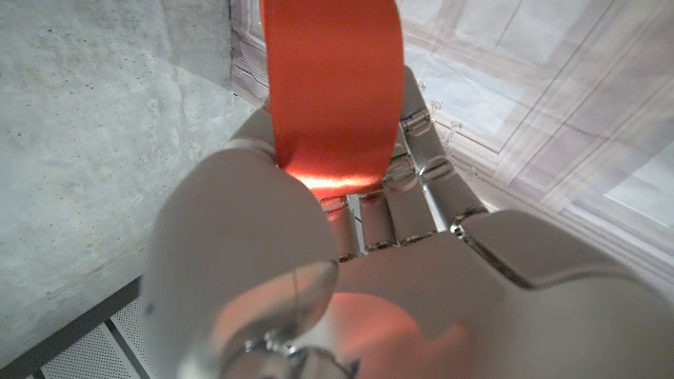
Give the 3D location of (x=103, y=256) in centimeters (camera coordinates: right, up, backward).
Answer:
(-87.3, -21.4, -89.7)

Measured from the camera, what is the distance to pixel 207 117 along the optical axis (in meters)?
0.945

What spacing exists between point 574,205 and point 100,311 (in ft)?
5.240

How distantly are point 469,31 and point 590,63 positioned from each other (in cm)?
17.7

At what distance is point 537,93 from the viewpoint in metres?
0.390

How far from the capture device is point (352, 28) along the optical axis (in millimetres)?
72

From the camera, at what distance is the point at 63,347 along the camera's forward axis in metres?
0.912

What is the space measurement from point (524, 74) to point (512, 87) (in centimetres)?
2.3

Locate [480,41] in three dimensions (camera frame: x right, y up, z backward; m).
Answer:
(0.260, 0.247, -0.408)

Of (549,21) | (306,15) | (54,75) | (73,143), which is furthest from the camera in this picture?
(73,143)

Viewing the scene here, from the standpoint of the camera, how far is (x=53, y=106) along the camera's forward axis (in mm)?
583

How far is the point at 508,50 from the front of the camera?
1.285ft

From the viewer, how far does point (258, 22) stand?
2.318ft

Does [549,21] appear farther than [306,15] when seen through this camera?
Yes

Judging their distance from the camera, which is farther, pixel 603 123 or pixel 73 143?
pixel 73 143

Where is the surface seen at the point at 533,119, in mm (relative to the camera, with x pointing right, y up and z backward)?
(351, 122, -408)

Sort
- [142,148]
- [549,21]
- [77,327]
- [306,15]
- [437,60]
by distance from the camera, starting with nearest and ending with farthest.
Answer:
[306,15], [549,21], [437,60], [142,148], [77,327]

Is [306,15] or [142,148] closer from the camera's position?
[306,15]

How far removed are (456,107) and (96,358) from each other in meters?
1.490

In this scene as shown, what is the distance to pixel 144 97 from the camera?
2.406 ft

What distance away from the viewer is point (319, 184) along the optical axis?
0.087m

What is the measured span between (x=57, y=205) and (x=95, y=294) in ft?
1.475
